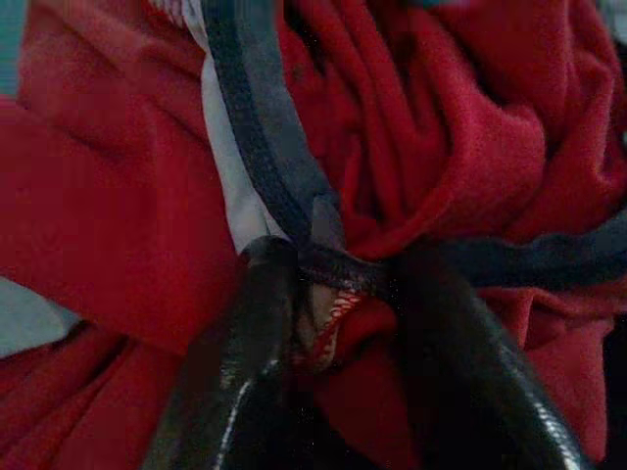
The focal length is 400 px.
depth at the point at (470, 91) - 8 cm.
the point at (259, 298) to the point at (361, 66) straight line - 6 cm.
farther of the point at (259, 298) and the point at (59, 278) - The point at (59, 278).
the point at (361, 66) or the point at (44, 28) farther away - The point at (44, 28).
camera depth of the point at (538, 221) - 9 cm.
